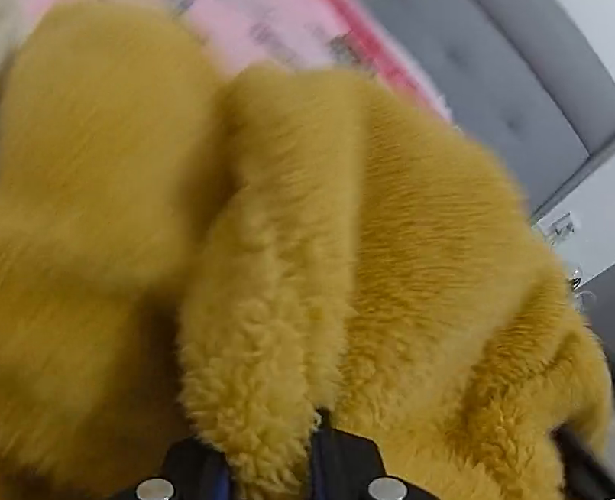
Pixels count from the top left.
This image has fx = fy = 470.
(1) Distance of the spot at <279, 375> from the lens? Give it in centimeters. Answer in JSON.
Solution: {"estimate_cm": 9.8}
(2) Does the gap between the lens and the spot at <556, 243> exceed 400 centimeters? Answer in JSON.
Solution: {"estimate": false}
(3) Give me the depth of the spot at <470, 91>. Give it in centimeters. Answer in JSON.
Solution: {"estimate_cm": 137.8}
(4) The spot at <324, 344> is less than 26 centimeters from camera, true? Answer in JSON.
Solution: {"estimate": true}
(5) distance camera the spot at <159, 349>
Give it in centimeters. Answer in JSON.
Solution: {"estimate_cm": 11.7}
(6) The spot at <606, 321> or the spot at <586, 465>, farther from camera? Answer in JSON.
Solution: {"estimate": "spot at <606, 321>"}
